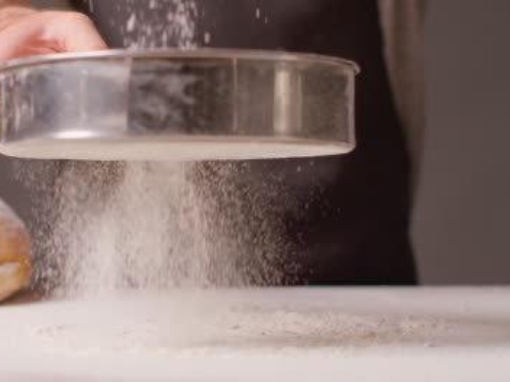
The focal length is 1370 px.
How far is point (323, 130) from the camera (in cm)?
84.3
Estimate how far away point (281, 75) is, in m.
0.814
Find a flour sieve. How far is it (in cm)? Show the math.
Location: (177, 104)
Opposite edges: (0, 107), (354, 102)
Apparent size = √((354 - 0)² + (107 - 102)²) = 354 px
Real size ≈ 21.0 cm
Distance from the camera = focal length × real size / apparent size = 1370 × 21.0 / 354 = 81.3 cm
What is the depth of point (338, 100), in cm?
85.0
